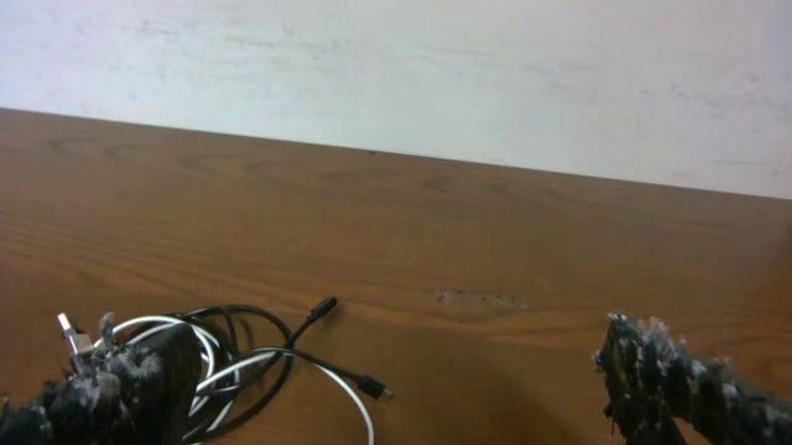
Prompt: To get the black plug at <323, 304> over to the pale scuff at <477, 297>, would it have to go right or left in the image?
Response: Right

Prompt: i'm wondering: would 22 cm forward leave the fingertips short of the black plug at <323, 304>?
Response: No

